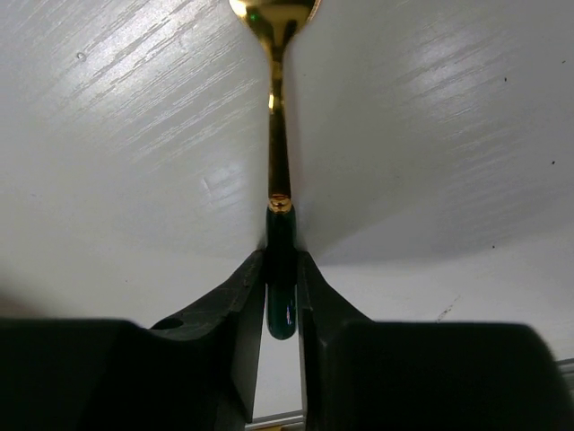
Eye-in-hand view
In this image, is the point at (x=40, y=294) over 40 centimeters away from the camera? Reply YES or NO. NO.
For this image, determine the depth of the point at (x=46, y=356). About 3.2 centimeters from the camera.
Say whether the point at (x=375, y=187) is located less than 20 centimeters from the camera that shot this. Reply YES or NO. YES.
